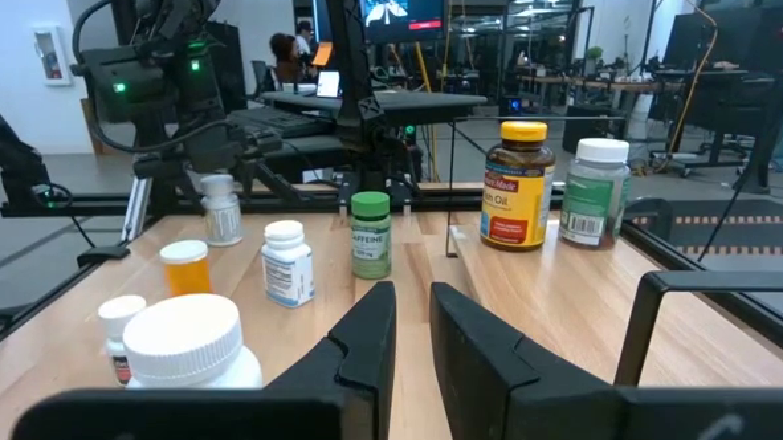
how far to the orange vial near (183, 255) from the fingertips
Report lengths in centimetres. Round it.

Roughly 38cm.

How far is the bottle near (518, 161) from the end effector fingertips, in centimetres? Round it.

Roughly 37cm.

